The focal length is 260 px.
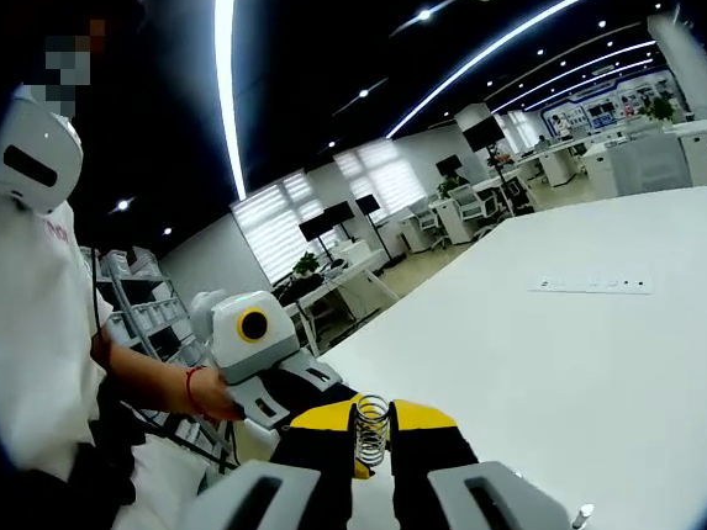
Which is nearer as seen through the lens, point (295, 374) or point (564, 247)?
point (295, 374)

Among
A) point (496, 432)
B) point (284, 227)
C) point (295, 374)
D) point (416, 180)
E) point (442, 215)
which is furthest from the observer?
point (416, 180)

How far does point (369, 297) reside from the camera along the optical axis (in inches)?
123.27

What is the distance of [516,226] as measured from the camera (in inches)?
36.30

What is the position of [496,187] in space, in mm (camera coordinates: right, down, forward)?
(2082, -1176, 3300)

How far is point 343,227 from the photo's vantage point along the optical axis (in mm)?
4938

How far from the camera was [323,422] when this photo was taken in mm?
80

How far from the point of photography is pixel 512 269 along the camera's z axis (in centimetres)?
61.5

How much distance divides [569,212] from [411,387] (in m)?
0.86

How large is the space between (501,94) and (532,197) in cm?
371.7

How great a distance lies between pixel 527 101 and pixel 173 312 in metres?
9.08

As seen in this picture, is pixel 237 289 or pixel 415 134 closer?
pixel 237 289

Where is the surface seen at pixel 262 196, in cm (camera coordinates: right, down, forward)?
(-173.3, -130.1, 459.0)

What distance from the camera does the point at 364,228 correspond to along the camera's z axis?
513.6cm

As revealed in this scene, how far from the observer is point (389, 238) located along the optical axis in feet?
17.16

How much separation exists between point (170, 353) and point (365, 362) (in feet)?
8.64

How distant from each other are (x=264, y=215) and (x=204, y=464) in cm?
474.4

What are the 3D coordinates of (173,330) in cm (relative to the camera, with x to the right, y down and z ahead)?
(-219.5, 74.7, 251.4)

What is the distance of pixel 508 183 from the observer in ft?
11.18

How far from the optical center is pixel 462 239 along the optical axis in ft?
12.49

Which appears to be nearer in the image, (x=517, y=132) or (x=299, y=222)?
(x=299, y=222)

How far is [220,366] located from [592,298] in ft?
1.79

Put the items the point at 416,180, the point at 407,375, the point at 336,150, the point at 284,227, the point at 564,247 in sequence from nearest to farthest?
the point at 407,375 < the point at 564,247 < the point at 284,227 < the point at 336,150 < the point at 416,180
